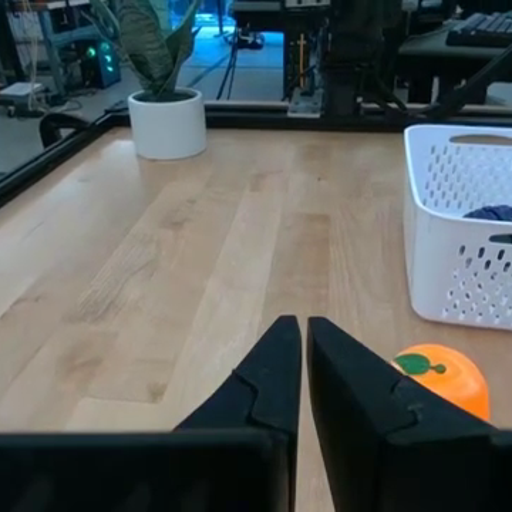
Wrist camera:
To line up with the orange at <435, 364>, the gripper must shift right.
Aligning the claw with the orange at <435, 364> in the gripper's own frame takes 75 mm right and 71 mm down.
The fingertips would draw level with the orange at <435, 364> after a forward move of 100 mm.
